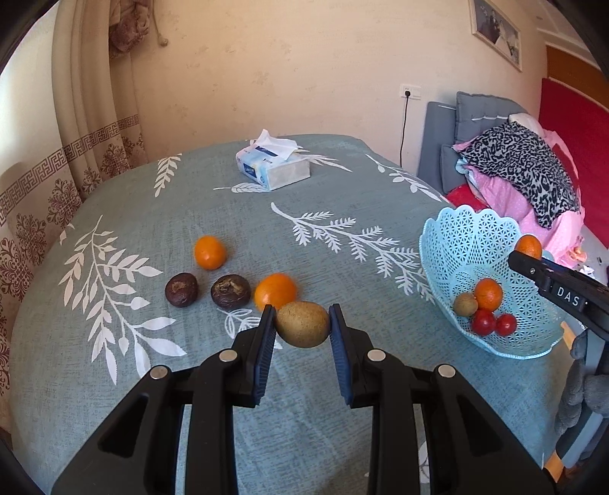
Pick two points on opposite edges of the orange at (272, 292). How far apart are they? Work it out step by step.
Real span ≈ 4.1 cm
Edge pixels: (255, 303), (293, 281)
Apparent span = √((293 − 255)² + (303 − 281)²) = 44 px
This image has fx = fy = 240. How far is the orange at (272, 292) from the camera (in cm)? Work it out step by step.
Distance from the camera = focal length × real span / apparent span = 240 × 4.1 / 44 = 22.4 cm
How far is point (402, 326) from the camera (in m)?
0.206
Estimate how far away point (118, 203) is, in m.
0.385
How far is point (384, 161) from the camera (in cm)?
51.4
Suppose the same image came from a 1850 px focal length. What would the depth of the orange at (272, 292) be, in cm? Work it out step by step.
Distance from the camera = focal length × real span / apparent span = 1850 × 4.1 / 44 = 172.4 cm
